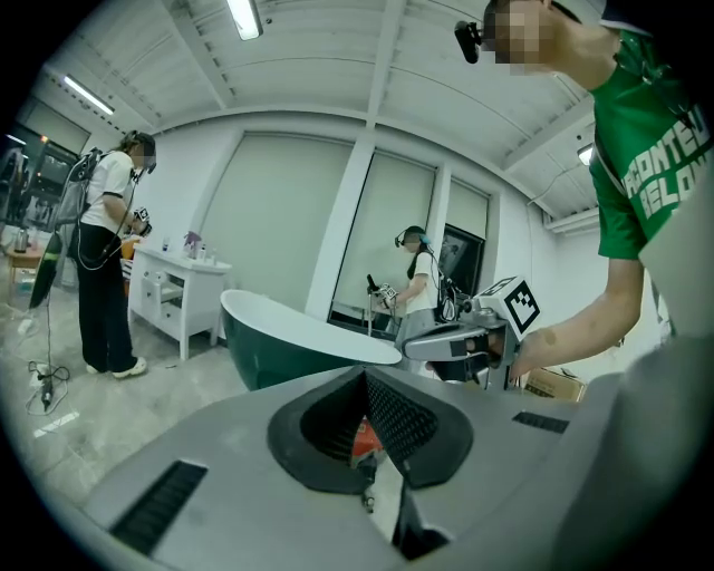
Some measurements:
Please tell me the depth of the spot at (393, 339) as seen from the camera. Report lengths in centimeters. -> 180.2 centimeters.
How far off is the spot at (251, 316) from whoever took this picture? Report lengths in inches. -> 44.1 inches.
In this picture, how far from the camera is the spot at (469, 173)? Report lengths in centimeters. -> 163.4 centimeters.
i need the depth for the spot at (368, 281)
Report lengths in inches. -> 65.1 inches.
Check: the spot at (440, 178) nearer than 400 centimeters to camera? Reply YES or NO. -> YES.
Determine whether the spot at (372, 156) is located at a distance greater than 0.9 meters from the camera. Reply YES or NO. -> YES.
